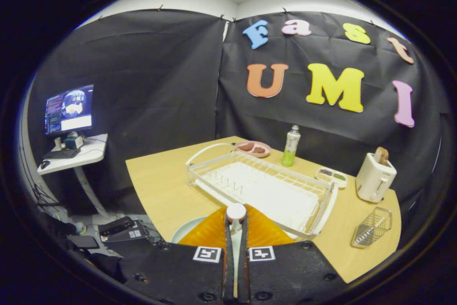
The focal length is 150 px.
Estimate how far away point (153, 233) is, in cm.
61.3
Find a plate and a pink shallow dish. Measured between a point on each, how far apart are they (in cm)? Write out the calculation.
Plate: pixel (183, 230), depth ≈ 25.6 cm
Pink shallow dish: pixel (258, 144), depth ≈ 89.0 cm
Gap across the image ≈ 34.3 cm
Depth gap = 89.0 − 25.6 = 63.4 cm
Straight-line distance = √(gap across the image² + depth gap²) = √(34.3² + 63.4²) = 72.1 cm
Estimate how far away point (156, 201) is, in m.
0.354
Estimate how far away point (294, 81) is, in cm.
75.6
